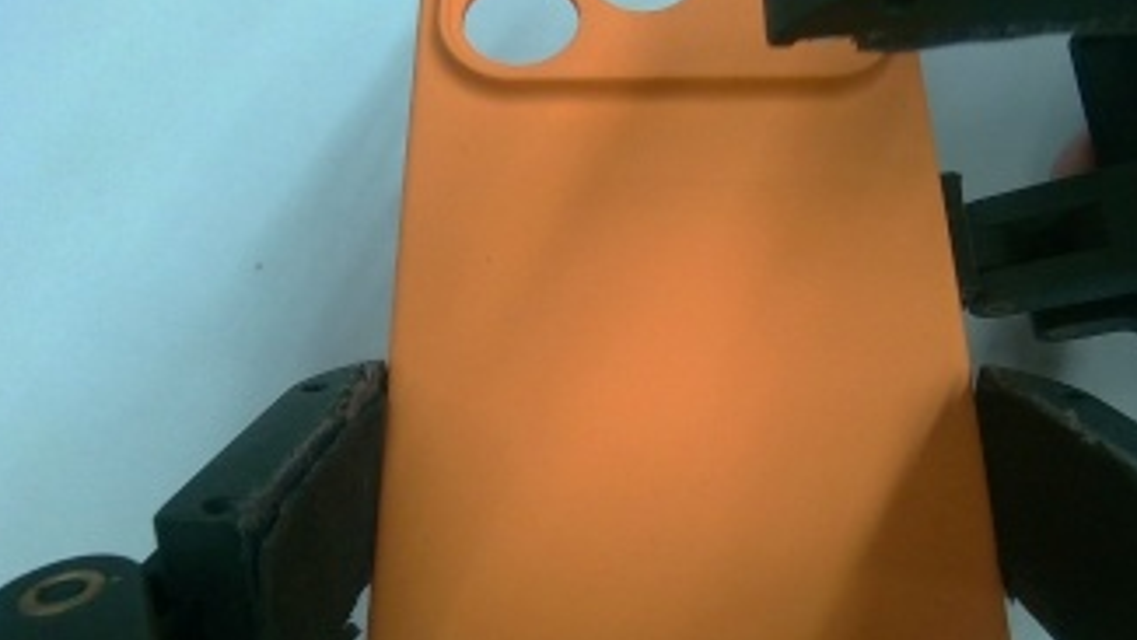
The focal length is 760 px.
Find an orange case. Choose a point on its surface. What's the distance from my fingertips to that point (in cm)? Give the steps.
Where the fingertips would meet: at (677, 410), depth: about 11.4 cm
Orange case: at (690, 596), depth: about 7.8 cm
Forward = object depth - fingertip depth = 7.8 - 11.4 = -3.6 cm
Right of the fingertips: about -0.2 cm
Down from the fingertips: about 1.7 cm
Distance = sqrt(forward^2 + right^2 + down^2) = sqrt((-3.6)^2 + (-0.2)^2 + 1.7^2) = 4.0 cm
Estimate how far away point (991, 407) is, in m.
0.084
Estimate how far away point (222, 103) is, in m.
0.180
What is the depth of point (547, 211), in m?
0.090
